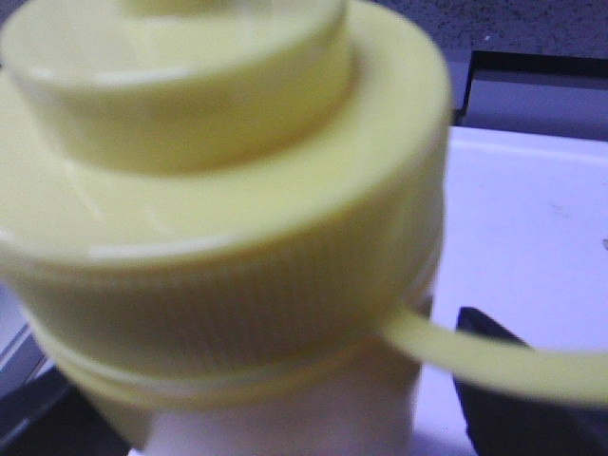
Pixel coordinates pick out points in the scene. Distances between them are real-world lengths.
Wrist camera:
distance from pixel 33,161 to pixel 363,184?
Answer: I'd say 5.1 cm.
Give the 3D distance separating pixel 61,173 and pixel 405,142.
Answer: Roughly 6.4 cm.
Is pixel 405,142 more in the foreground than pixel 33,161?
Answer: no
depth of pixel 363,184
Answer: Looks like 7.8 cm.
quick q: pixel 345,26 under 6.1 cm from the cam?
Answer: no
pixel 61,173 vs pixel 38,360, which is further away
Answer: Pixel 38,360, it's more distant.
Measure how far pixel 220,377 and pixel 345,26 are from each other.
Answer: They're about 6.8 cm apart.
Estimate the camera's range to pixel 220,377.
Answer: About 7.2 cm.
